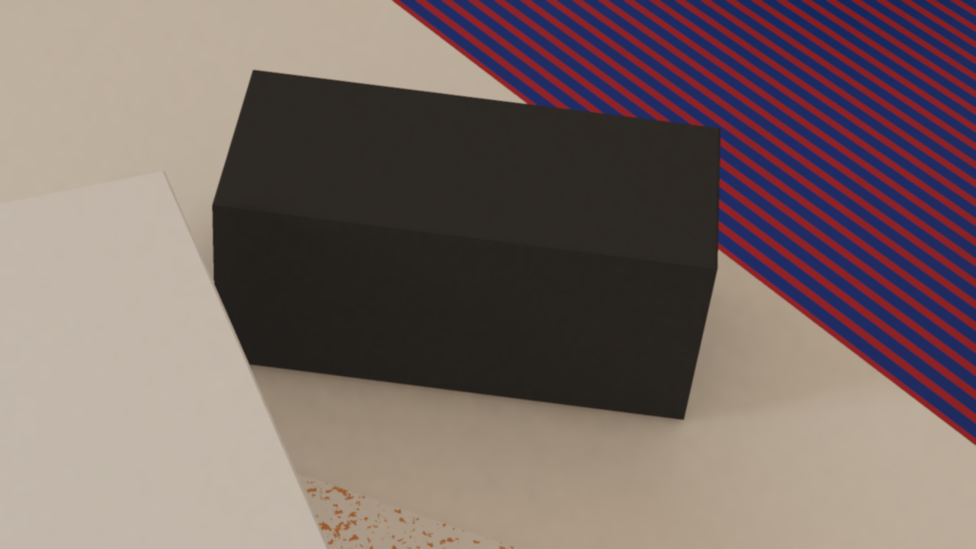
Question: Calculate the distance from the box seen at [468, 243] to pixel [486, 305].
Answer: Roughly 23 millimetres.

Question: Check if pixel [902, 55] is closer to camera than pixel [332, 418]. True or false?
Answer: false

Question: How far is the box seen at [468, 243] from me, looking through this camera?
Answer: Depth: 524 millimetres.

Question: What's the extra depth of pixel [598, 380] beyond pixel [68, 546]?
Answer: Looks like 136 millimetres.

